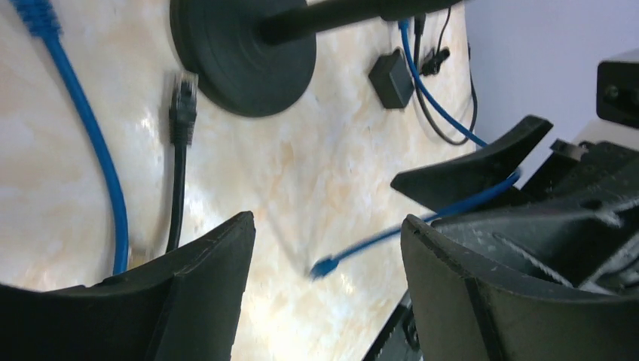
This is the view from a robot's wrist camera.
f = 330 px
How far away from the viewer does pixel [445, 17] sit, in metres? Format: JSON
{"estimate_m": 0.443}
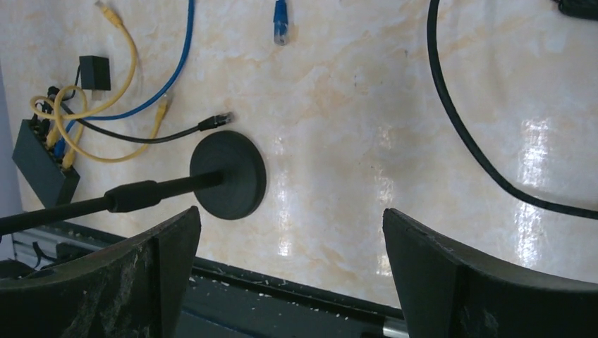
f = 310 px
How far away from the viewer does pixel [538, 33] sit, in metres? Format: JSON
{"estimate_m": 0.226}
